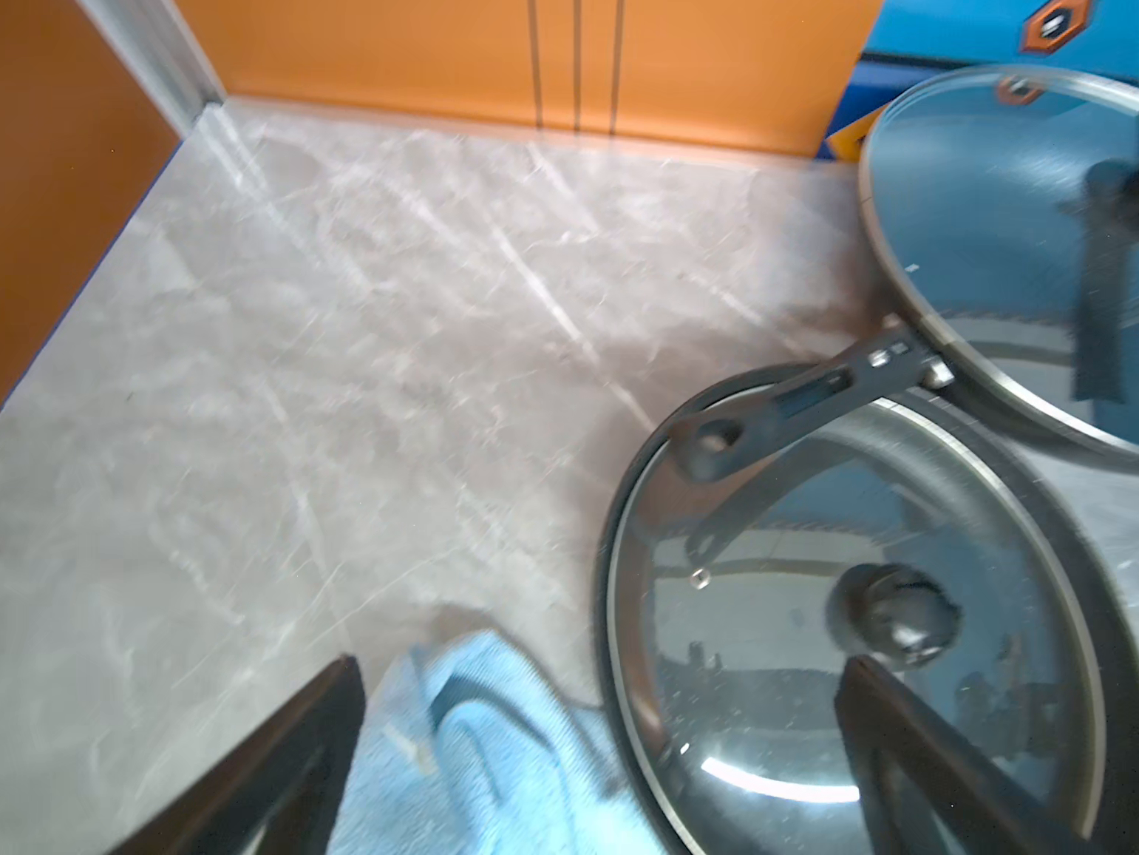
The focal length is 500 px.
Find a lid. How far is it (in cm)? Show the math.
Position in the image: (746, 561)
Edge pixels: (605, 644), (1078, 605)
Span in the image = √((1078 − 605)² + (644 − 605)²) = 475 px
Physical span ≈ 26.4 cm
Depth = focal length × physical span / span in the image = 500 × 26.4 / 475 = 27.8 cm
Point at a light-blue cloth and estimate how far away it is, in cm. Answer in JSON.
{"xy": [484, 770], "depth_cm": 24.4}
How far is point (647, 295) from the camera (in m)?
0.390
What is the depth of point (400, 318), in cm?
37.1
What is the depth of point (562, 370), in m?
0.358
